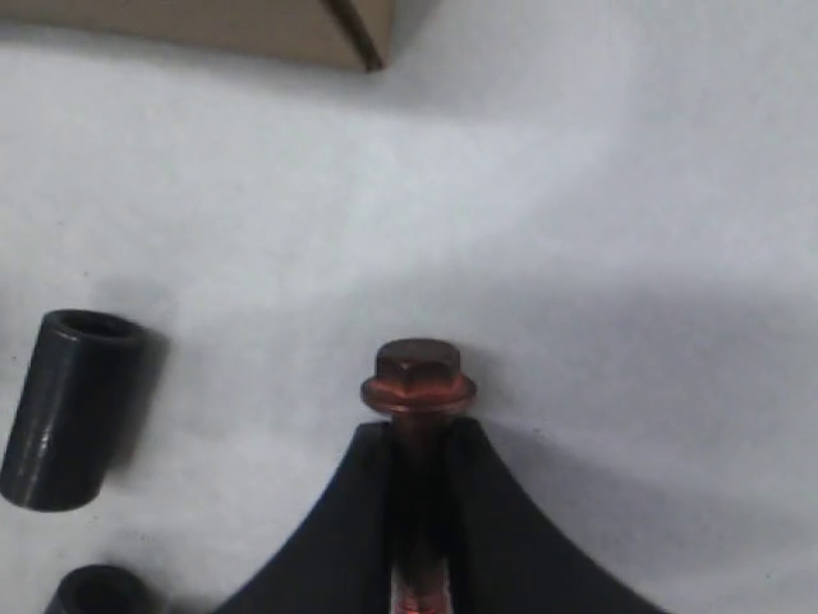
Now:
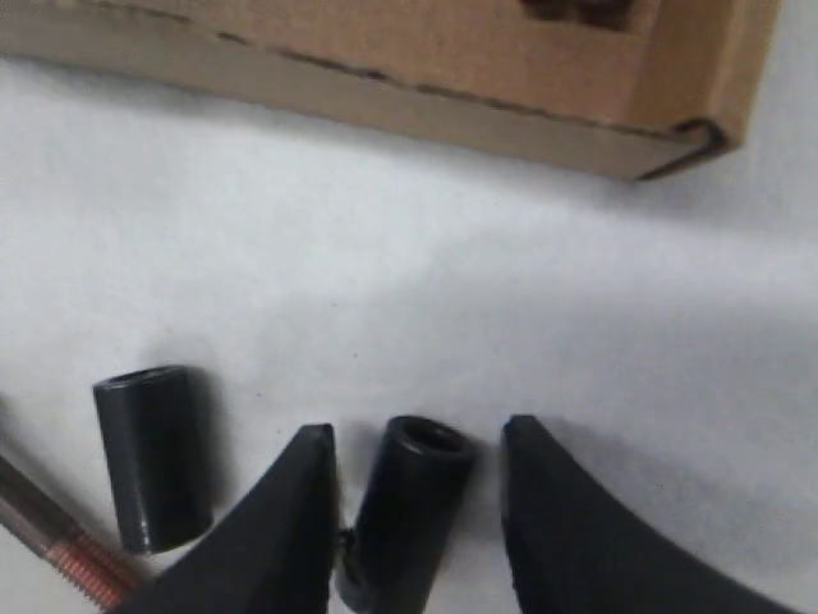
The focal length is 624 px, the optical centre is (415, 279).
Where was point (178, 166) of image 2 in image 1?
out of view
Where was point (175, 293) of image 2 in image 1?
out of view
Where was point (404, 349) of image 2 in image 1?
[132, 253]
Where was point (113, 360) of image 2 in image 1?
out of view
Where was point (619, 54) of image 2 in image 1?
out of view
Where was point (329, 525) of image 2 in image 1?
on the gripper
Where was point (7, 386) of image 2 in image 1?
out of view
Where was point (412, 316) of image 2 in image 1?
[137, 217]
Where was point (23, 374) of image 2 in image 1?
out of view
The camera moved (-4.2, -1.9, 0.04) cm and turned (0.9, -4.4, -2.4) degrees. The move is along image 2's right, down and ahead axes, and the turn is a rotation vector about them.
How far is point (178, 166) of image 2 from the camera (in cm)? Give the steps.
Same point in image 1: out of view, so can't triangulate
Estimated depth ≈ 12.8 cm
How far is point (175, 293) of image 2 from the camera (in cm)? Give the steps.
Same point in image 1: out of view, so can't triangulate
Estimated depth ≈ 13.0 cm
